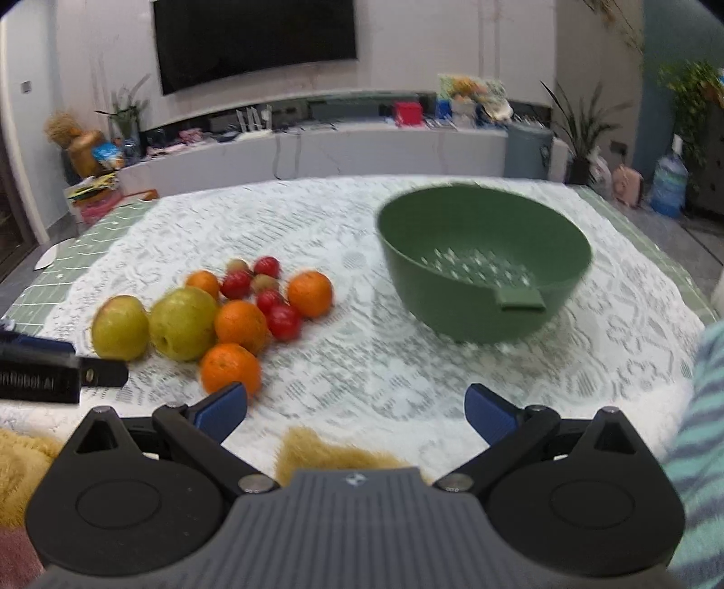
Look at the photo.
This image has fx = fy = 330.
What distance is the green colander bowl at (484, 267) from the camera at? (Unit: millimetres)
Approximately 354 mm
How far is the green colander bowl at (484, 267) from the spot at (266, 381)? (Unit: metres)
Approximately 0.254 m
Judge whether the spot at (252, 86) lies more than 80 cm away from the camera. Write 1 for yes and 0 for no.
1
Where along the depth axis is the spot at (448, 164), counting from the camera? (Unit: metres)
Approximately 1.680 m
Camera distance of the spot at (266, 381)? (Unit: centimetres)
Approximately 26.0 cm
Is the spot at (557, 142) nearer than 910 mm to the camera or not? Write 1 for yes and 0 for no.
0
